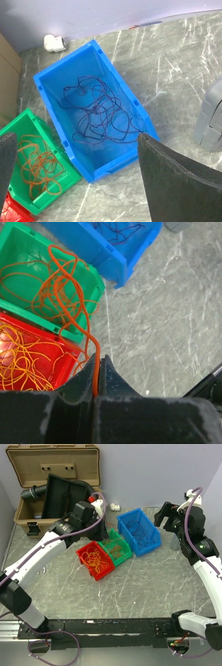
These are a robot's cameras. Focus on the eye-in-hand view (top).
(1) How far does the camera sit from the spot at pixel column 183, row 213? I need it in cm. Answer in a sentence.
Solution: From the lens, the spot at pixel column 183, row 213 is about 8.3 centimeters away.
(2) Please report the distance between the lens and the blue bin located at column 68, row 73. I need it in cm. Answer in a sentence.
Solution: The z-distance from the camera to the blue bin located at column 68, row 73 is 49.3 centimeters.
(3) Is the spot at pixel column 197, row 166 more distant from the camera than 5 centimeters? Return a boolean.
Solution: true
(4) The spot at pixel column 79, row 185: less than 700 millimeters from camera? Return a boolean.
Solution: true
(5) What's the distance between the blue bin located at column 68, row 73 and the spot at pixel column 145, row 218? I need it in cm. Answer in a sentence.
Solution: Measured point to point, the blue bin located at column 68, row 73 and the spot at pixel column 145, row 218 are 32.9 centimeters apart.
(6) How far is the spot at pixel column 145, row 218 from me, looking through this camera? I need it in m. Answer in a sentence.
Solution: The estimated depth of the spot at pixel column 145, row 218 from the camera is 0.429 meters.
